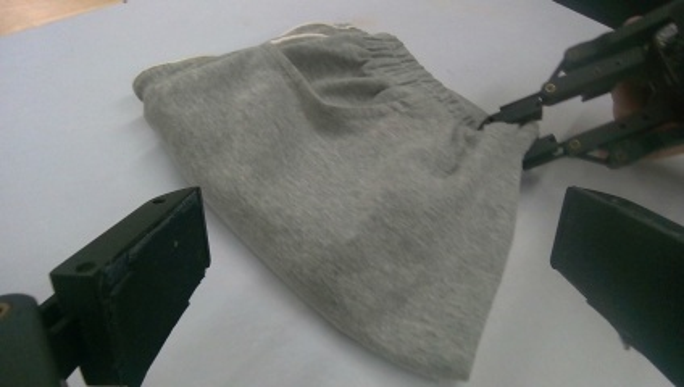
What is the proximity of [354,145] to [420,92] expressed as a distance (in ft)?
0.20

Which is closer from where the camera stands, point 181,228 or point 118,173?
point 181,228

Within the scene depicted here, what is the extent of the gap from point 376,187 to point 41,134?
20.0 centimetres

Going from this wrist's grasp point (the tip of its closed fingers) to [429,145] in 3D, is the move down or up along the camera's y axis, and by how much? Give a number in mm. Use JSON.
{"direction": "up", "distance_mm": 34}

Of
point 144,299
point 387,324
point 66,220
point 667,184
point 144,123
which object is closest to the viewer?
point 144,299

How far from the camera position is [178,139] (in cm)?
18.3

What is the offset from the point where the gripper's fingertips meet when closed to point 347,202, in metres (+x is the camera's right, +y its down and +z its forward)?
(-0.007, -0.003, 0.062)

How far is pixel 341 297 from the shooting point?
0.16 m

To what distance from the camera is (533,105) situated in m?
0.22

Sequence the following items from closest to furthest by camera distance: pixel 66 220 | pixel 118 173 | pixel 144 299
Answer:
pixel 144 299, pixel 66 220, pixel 118 173

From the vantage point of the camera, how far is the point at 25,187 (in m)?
0.18

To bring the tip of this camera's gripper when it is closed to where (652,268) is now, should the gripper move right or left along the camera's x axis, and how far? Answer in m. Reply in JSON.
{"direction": "right", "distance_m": 0.051}

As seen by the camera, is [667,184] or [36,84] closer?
[36,84]

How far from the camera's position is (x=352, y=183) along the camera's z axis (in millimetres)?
185

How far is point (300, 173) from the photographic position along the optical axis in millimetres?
187

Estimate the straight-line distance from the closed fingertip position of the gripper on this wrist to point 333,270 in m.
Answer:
0.06

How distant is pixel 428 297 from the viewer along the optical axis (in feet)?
0.54

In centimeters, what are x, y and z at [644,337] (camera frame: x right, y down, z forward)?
(6.1, 2.9, 7.0)

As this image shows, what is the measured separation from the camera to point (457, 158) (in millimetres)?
196

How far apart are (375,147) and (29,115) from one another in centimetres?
21.1

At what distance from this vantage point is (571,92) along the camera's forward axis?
0.693 feet

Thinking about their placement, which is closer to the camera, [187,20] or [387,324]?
[387,324]

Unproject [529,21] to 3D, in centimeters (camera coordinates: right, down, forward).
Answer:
(20.7, -18.9, 38.2)

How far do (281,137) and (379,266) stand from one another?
8.8cm

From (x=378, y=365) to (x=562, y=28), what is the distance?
1.355 ft

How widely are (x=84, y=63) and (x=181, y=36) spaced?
0.07 metres

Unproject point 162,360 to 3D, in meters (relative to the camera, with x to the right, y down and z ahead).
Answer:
(-0.078, 0.072, 0.151)
